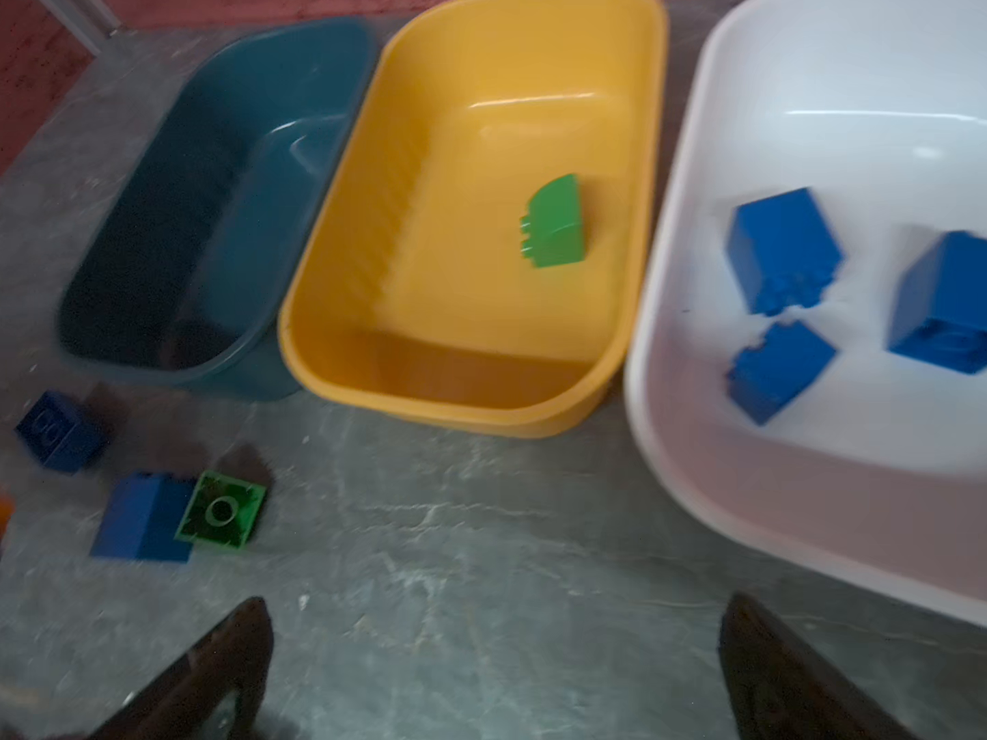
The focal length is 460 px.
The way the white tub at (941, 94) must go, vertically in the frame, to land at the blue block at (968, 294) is down.
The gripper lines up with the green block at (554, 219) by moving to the right.
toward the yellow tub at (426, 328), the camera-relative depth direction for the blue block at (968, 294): farther
